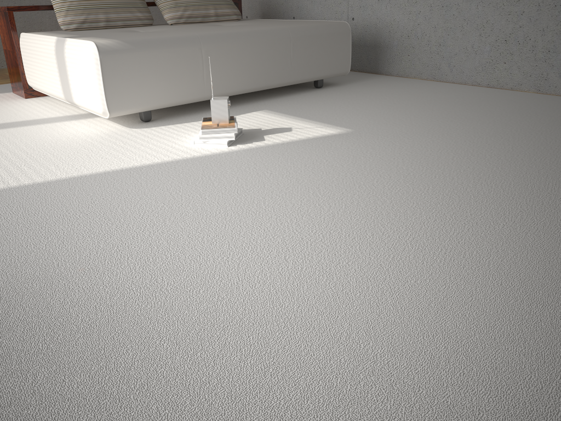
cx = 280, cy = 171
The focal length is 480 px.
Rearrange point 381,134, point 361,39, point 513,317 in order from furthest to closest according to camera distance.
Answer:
point 361,39 > point 381,134 > point 513,317

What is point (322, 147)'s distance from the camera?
2.47 metres

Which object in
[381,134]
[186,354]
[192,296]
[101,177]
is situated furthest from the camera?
[381,134]

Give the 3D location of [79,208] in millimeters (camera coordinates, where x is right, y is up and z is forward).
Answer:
(-755, -138, 1820)

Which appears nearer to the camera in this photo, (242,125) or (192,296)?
(192,296)

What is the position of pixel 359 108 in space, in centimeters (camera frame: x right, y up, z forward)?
(53, 43, 329)

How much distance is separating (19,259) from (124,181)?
657 millimetres

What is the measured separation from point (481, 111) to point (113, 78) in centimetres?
228

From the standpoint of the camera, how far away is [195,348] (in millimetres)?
1071

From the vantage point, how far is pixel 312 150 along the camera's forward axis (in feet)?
7.94

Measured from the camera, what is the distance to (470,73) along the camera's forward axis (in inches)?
156

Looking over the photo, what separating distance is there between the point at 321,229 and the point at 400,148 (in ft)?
3.24

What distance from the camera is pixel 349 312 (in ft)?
3.87

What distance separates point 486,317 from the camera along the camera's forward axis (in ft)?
3.76

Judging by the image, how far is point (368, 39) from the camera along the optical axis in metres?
4.65

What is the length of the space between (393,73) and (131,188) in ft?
10.4

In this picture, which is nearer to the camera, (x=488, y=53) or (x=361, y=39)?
(x=488, y=53)

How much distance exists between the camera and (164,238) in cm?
157

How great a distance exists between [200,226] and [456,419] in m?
1.00

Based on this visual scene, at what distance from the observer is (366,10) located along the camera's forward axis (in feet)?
15.0

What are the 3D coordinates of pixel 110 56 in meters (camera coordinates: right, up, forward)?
(-0.96, 0.65, 2.74)

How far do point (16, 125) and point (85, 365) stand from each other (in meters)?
2.54

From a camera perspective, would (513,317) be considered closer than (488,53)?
Yes
